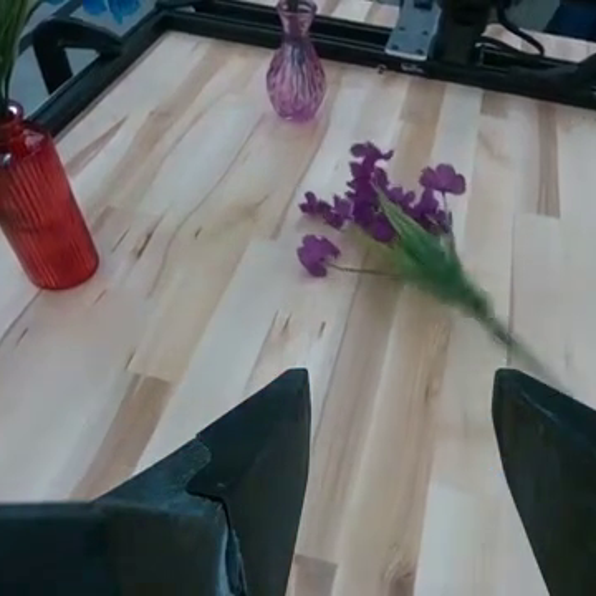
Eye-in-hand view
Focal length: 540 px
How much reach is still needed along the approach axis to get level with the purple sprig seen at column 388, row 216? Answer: Looking down the gripper's axis, the fingertips are behind the purple sprig seen at column 388, row 216 by 328 millimetres.
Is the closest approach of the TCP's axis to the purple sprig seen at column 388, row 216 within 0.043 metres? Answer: Yes.
